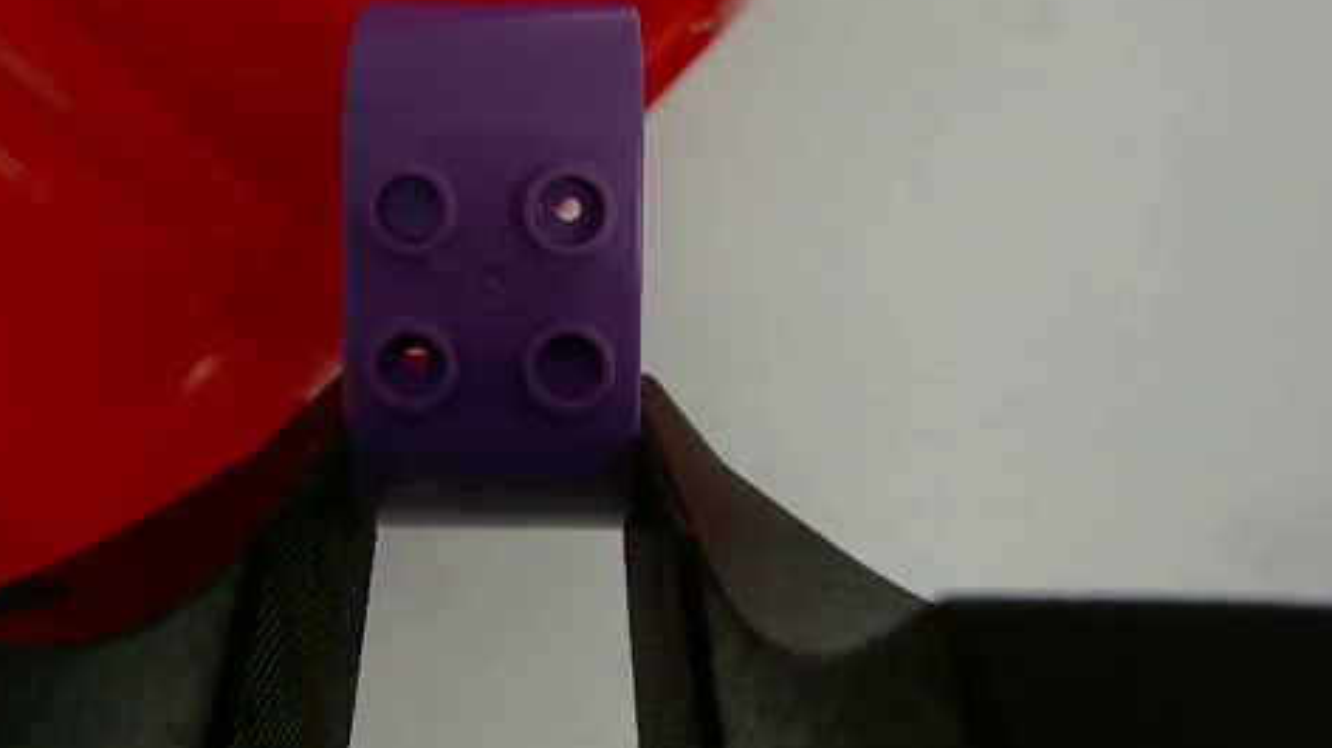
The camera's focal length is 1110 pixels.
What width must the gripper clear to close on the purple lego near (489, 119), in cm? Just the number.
3.0
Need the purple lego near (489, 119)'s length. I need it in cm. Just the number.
5.4
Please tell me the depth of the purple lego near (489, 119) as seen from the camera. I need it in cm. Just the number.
11.4
